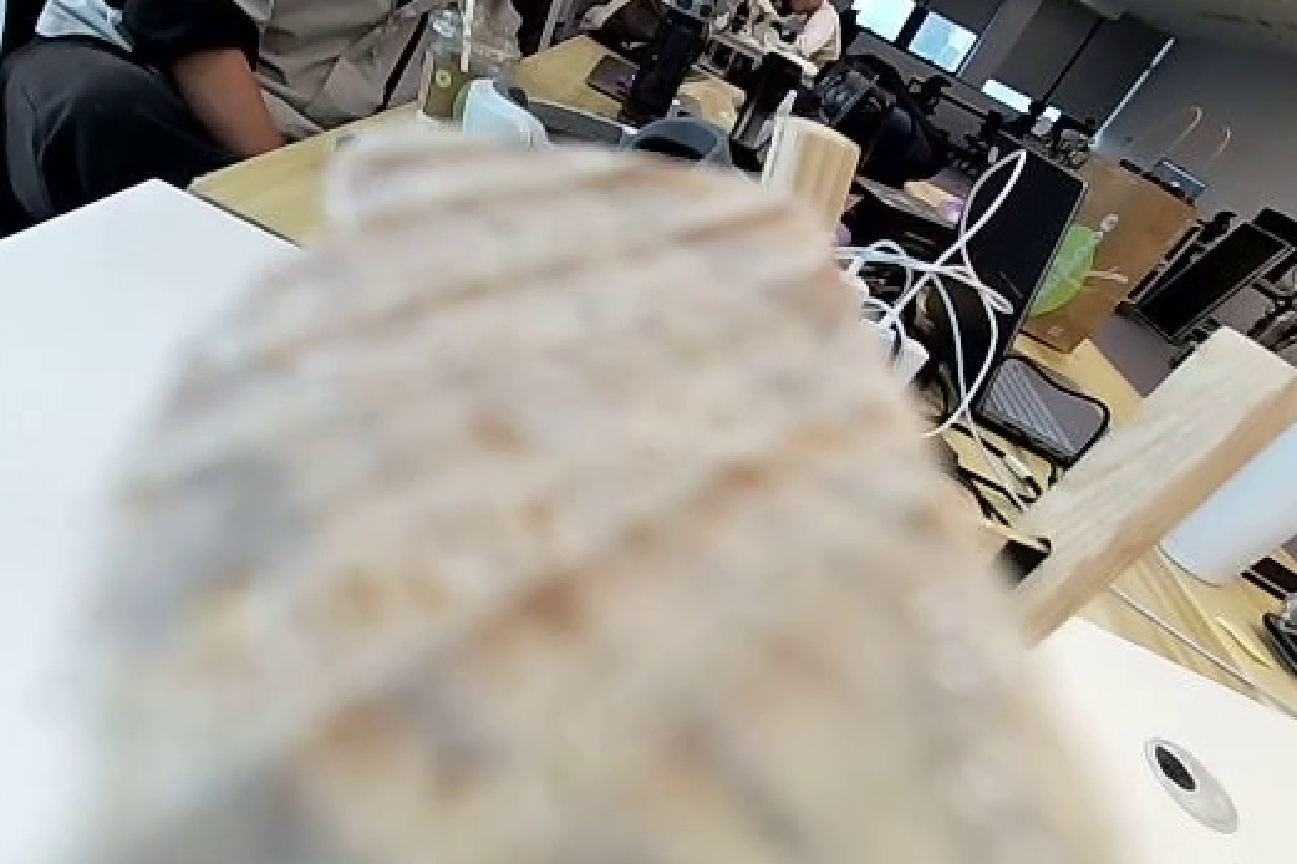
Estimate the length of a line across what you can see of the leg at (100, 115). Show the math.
True span ~ 18.0 cm
Endpoints: (5, 137), (180, 97)
Span in pixels = sqrt((180 - 5)**2 + (137 - 97)**2) = 180 px
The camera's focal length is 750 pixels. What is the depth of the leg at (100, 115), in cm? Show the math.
Depth = focal length * true span / span in pixels = 750 * 18.0 / 180 = 75.0 cm
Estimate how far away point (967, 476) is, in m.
0.698
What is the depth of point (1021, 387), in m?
0.957
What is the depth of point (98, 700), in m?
0.225
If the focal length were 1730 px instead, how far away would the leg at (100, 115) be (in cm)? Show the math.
Depth = focal length * true span / span in pixels = 1730 * 18.0 / 180 = 173.0 cm
